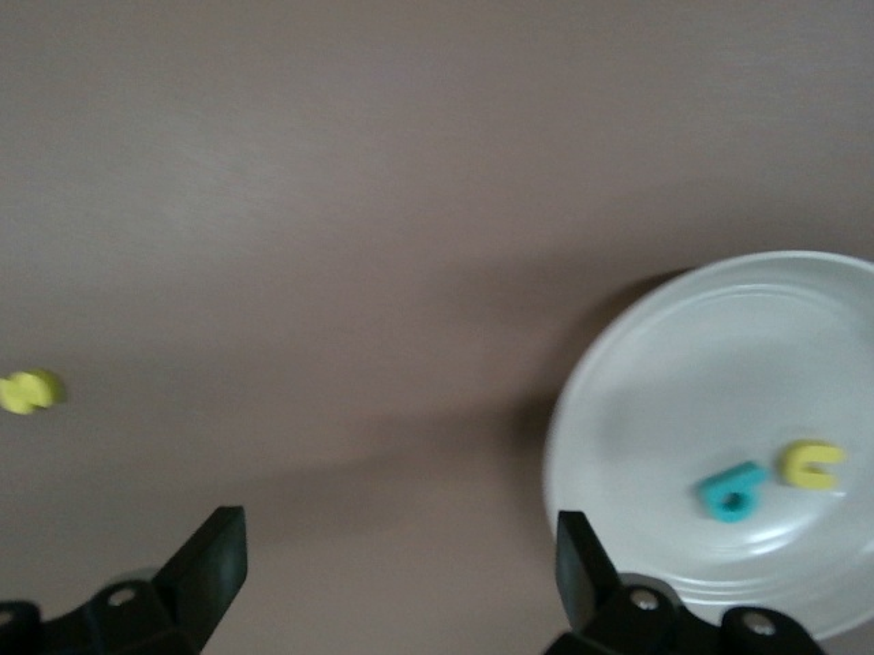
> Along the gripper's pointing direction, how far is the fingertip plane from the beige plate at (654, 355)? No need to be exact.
Close to 9 cm.
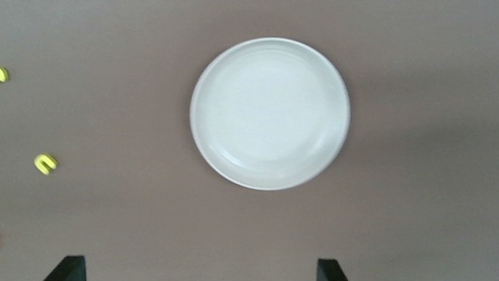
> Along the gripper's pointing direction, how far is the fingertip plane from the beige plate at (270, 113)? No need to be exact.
Close to 36 cm.
